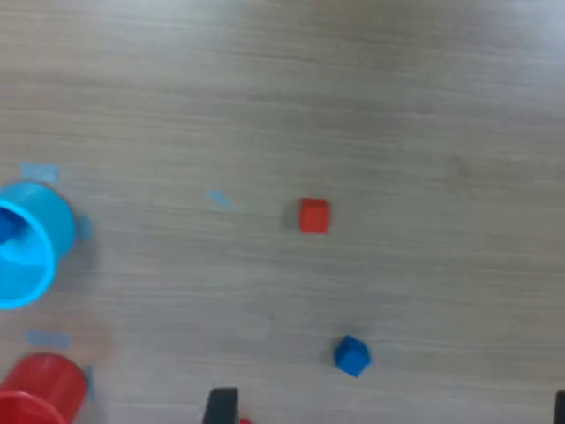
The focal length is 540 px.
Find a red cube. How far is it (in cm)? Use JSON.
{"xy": [314, 216], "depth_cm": 47.7}
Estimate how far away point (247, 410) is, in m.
0.583
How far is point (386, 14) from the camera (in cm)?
44.4
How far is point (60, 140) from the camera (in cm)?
47.7
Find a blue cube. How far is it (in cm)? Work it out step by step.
Position in the image: (351, 357)
Edge pixels: (336, 346), (368, 365)
Size in the image = √((368 − 336)² + (365 − 346)²) = 37 px
Physical size ≈ 3.8 cm
Distance = focal length × physical size ÷ size in the image = 540 × 3.8 ÷ 37 = 55.5 cm
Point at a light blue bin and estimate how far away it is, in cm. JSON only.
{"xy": [31, 243], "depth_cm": 50.4}
